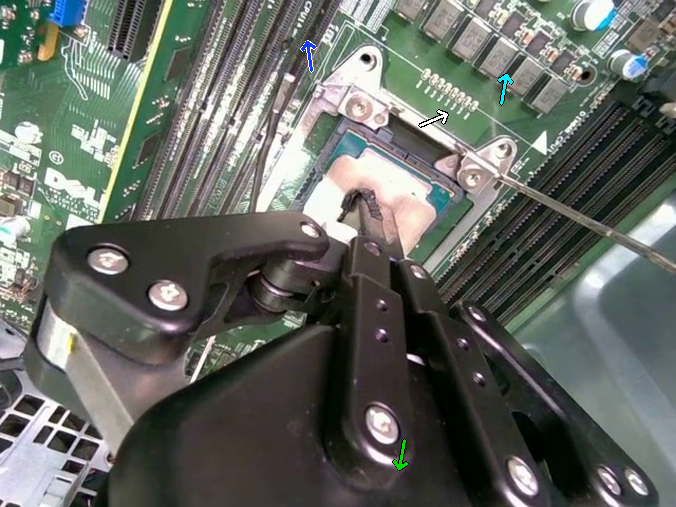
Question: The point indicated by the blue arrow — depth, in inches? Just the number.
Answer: 5.1

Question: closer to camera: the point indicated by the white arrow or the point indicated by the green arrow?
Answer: point indicated by the green arrow

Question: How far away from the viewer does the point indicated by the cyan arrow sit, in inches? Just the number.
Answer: 5.0

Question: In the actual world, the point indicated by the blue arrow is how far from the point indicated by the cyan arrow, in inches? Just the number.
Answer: 2.5

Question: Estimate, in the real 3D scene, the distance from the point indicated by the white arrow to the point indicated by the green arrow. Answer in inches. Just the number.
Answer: 4.5

